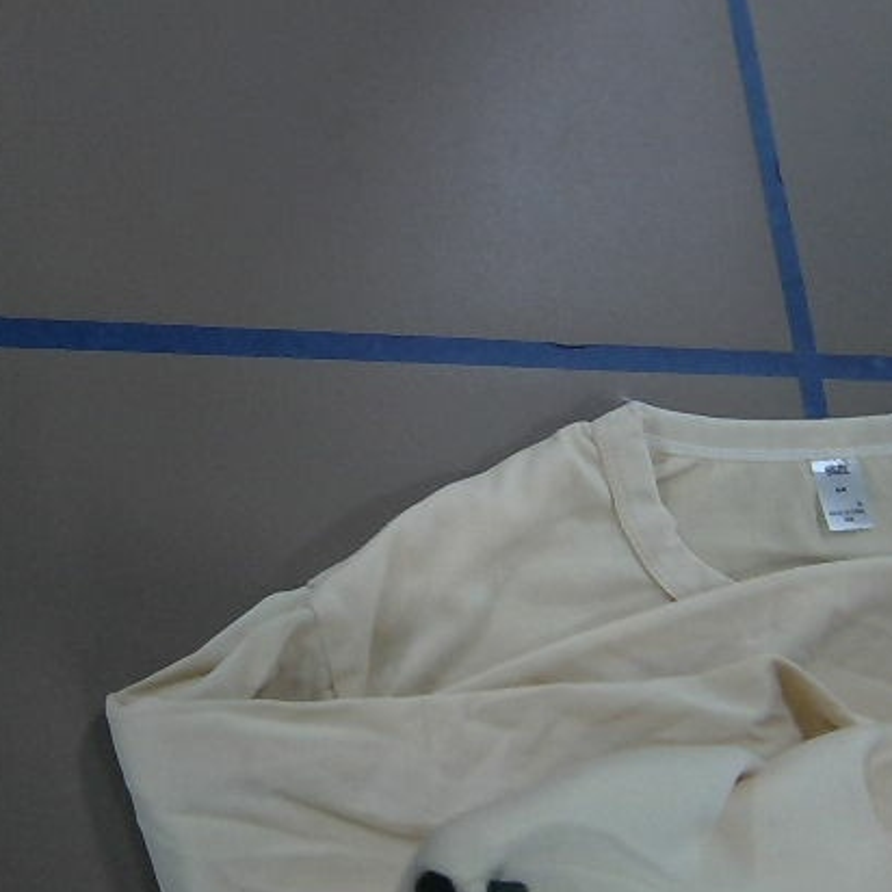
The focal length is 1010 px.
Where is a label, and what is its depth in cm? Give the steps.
Location: (841, 481)
Edges: (835, 459), (849, 529)
Span in pixels = √((849 - 835)² + (529 - 459)²) = 71 px
Actual span ≈ 2.6 cm
Depth = focal length × actual span / span in pixels = 1010 × 2.6 / 71 = 37.0 cm
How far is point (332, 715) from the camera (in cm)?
29.3
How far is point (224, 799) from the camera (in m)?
0.28
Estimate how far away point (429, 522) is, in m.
0.33
